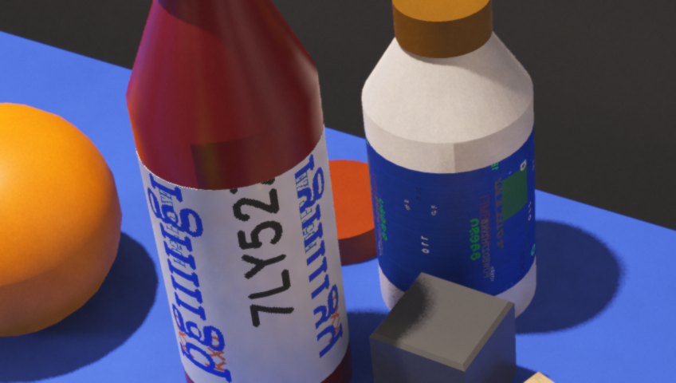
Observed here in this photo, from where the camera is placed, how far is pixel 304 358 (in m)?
0.478

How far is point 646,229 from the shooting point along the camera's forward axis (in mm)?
554

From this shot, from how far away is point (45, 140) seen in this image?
1.671 ft

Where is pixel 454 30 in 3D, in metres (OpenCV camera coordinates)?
(0.034, -0.047, 0.459)

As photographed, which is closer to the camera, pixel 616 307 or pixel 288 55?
pixel 288 55

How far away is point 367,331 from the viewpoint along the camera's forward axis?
1.725 feet

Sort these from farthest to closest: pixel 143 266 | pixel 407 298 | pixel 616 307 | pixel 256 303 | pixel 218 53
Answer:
pixel 143 266, pixel 616 307, pixel 407 298, pixel 256 303, pixel 218 53

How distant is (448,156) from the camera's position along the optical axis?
47.3cm

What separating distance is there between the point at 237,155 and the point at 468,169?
85mm

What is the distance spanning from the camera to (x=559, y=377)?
501mm

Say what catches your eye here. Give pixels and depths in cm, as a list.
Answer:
- block (445,337): 47.3 cm

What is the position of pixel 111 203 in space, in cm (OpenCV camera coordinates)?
(-7.6, 0.4, 52.1)

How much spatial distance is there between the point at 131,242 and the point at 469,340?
15.8 centimetres

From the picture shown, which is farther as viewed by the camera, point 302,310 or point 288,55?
point 302,310

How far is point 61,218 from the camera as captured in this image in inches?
19.70

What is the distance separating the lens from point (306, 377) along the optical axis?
1.584 ft

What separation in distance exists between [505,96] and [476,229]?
0.045 m

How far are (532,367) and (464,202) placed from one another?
6.3 cm
